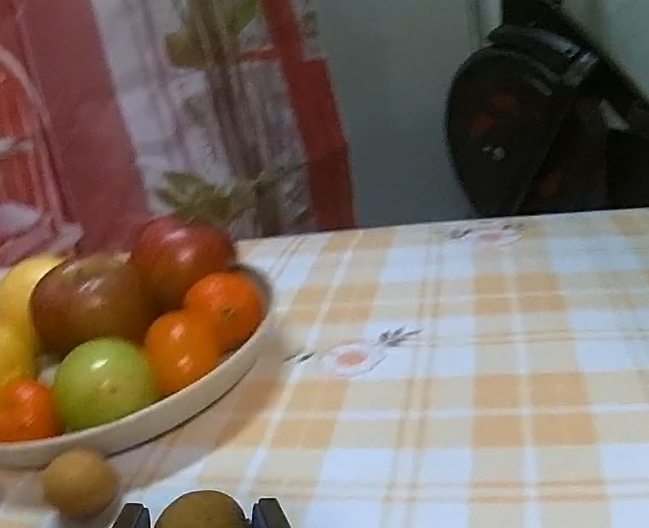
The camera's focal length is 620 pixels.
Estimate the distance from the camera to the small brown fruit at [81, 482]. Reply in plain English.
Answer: The range from the camera to the small brown fruit at [81, 482] is 0.207m.
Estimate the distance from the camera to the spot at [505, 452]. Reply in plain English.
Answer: The range from the camera to the spot at [505, 452] is 0.217m.
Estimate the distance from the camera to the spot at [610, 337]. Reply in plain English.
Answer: The range from the camera to the spot at [610, 337] is 0.275m.
